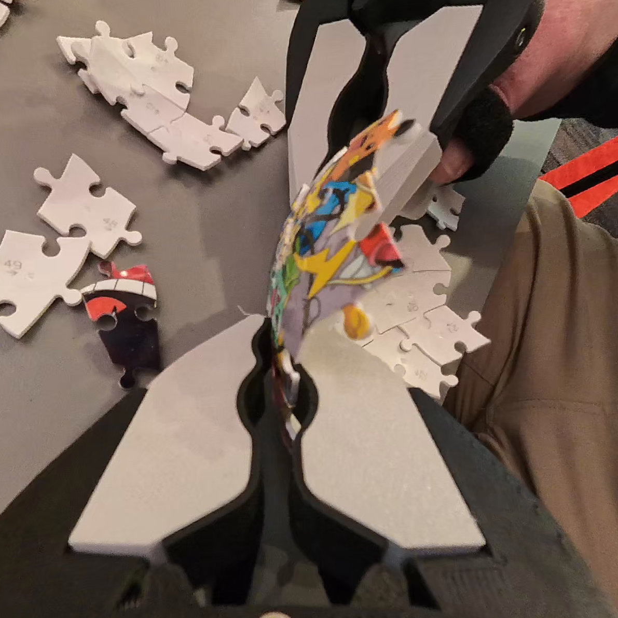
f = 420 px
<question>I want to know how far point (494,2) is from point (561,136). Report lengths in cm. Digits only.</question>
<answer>250.7</answer>
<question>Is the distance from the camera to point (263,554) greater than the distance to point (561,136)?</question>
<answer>no</answer>
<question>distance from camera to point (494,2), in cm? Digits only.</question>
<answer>14.5</answer>
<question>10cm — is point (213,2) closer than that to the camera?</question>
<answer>no</answer>
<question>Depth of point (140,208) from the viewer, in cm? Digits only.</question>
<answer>16.2</answer>
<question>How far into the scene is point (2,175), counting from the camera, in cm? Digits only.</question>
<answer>14.0</answer>
